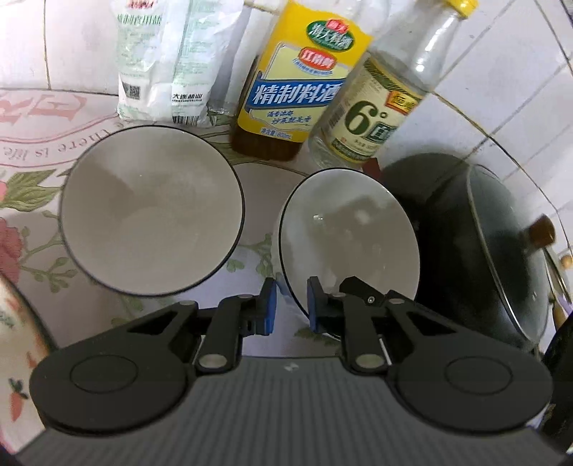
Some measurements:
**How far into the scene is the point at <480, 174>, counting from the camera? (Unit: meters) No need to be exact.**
approx. 0.27 m

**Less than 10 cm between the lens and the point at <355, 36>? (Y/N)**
N

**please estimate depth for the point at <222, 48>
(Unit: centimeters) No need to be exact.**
approx. 20 cm

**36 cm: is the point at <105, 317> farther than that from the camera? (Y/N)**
N

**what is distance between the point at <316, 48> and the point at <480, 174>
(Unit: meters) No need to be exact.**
approx. 0.25 m

